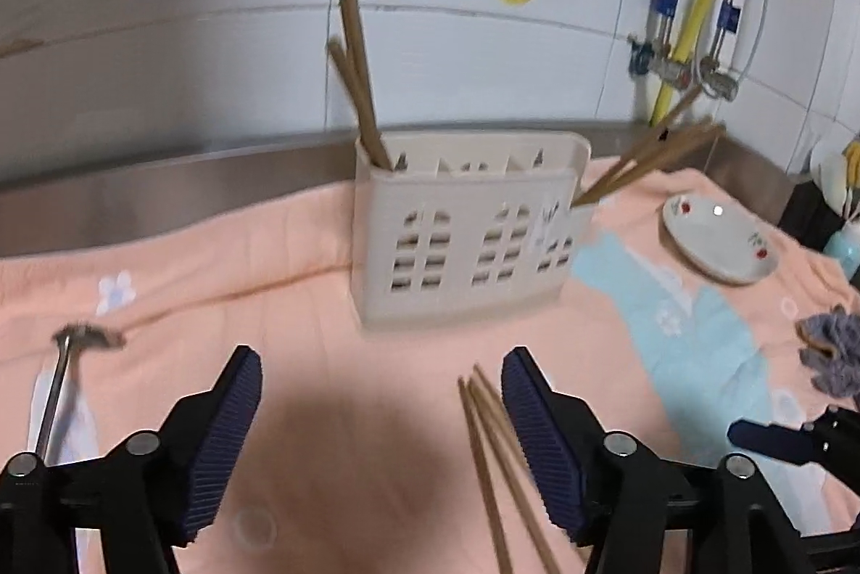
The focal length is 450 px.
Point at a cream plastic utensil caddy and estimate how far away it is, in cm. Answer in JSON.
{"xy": [468, 236], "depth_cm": 29.6}
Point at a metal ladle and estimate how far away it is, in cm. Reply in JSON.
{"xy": [56, 385], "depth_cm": 22.5}
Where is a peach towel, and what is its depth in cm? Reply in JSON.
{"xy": [305, 570], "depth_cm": 19.0}
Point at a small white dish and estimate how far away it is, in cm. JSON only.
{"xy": [718, 243], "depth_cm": 47.2}
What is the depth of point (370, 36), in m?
0.342
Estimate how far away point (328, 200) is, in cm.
37.0
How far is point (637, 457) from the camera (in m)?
0.068
